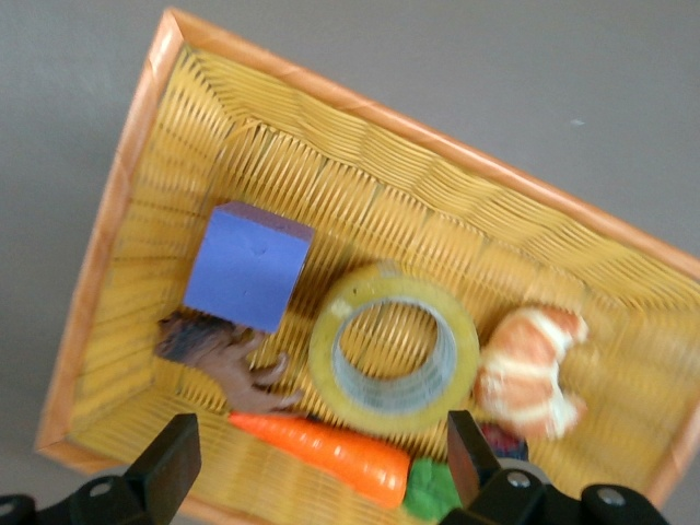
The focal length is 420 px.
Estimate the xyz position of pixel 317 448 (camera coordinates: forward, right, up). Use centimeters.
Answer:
(32.0, -2.6, -14.0)

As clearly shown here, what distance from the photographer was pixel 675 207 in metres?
0.314

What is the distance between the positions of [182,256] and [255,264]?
0.287ft

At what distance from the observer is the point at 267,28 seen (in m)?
0.288

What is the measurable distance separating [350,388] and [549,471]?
190 millimetres

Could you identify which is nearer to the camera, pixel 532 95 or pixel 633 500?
pixel 633 500

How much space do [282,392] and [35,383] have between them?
190mm

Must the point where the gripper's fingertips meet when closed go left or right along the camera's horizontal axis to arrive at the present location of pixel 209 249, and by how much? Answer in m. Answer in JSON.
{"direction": "left", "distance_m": 0.072}

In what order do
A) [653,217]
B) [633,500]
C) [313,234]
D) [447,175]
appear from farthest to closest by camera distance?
1. [653,217]
2. [313,234]
3. [447,175]
4. [633,500]

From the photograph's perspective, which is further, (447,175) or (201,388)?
(201,388)

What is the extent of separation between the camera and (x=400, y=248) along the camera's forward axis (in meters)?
0.312

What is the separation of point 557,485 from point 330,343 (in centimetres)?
22.9

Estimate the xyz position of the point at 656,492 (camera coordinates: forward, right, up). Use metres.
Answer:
(0.285, 0.207, -0.155)

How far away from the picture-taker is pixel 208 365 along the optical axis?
0.298 meters

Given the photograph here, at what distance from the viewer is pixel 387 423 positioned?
0.954ft

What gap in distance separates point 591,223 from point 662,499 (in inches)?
7.89

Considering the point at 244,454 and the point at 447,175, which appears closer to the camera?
the point at 447,175

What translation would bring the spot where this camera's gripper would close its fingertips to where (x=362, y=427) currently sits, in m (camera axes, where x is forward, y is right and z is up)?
(0.128, 0.018, -0.053)

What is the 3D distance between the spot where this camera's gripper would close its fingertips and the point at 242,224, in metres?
0.127

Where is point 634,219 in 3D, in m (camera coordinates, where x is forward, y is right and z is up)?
(0.316, 0.213, 0.034)

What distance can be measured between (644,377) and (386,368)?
0.186 metres

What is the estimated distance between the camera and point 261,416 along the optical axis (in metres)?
0.320

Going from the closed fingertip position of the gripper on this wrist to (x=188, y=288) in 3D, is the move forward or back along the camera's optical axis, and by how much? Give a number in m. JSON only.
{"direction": "forward", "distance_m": 0.086}

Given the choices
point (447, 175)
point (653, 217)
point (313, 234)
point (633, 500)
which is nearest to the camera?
point (633, 500)

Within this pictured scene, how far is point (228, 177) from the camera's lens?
297mm

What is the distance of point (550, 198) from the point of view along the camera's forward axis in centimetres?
23.5

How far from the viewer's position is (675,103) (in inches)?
11.90
